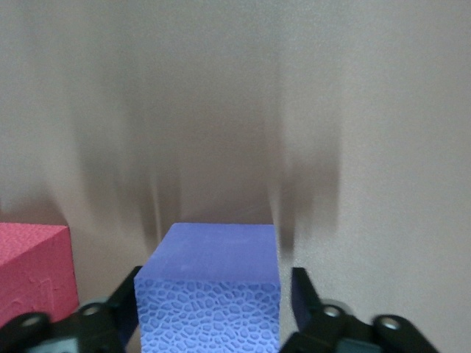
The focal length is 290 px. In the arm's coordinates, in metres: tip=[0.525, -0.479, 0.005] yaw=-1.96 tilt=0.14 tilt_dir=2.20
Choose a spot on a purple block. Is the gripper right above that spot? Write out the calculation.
Purple block: pixel (210, 295)
Going straight down, the gripper lands at: (219, 287)
Gap right in the image ≈ 0.003 m
Gap up in the image ≈ 0.026 m, after correcting for the viewing angle (in raw pixels, the point is below the landing spot)
Image right, in the arm's axes = (cos(yaw), sin(yaw)) = (cos(-1.96), sin(-1.96)) = (-0.379, -0.925)
Image up, in the arm's axes = (-sin(yaw), cos(yaw)) = (0.925, -0.379)
Move = gap right * image right + gap up * image up = 0.003 * (-0.379, -0.925) + 0.026 * (0.925, -0.379) = (0.023, -0.013) m
Goal = tip + move = (0.525, -0.479) + (0.023, -0.013) = (0.548, -0.492) m
Length of the move = sqrt(0.023^2 + (-0.013)^2) = 0.026 m
Lined up (within 0.02 m)? 0.026 >= 0.02, so no
